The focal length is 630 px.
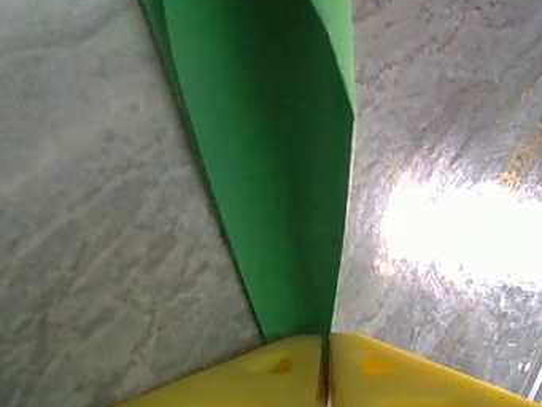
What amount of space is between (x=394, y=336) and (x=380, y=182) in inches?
1.42

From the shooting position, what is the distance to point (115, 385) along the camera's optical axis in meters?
0.08

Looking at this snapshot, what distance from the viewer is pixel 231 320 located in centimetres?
8.9

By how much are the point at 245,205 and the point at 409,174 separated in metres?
0.05

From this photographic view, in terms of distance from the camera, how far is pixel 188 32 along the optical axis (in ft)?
0.23

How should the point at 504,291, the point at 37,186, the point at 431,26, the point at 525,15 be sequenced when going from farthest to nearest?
the point at 504,291 > the point at 525,15 > the point at 431,26 > the point at 37,186

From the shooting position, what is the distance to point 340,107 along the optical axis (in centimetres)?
8.4

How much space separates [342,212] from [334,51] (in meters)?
0.02

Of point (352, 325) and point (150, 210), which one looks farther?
point (352, 325)

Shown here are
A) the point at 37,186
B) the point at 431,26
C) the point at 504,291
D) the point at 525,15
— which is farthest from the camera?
the point at 504,291

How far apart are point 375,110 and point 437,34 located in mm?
23

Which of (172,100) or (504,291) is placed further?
(504,291)

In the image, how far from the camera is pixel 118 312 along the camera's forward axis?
0.242ft

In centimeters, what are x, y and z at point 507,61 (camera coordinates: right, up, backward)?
(5.5, 3.3, -14.0)

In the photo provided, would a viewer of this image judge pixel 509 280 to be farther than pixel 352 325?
Yes

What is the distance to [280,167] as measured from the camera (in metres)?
0.08

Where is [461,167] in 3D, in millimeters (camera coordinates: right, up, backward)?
(42, 8, -134)

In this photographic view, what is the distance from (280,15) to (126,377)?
47 mm

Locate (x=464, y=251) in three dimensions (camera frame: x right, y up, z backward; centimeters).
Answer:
(4.6, -1.1, -14.6)

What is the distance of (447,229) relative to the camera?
136 millimetres

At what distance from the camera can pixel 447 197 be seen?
0.434 feet

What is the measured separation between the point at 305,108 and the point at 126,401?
4.2 cm

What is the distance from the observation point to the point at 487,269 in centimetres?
16.0
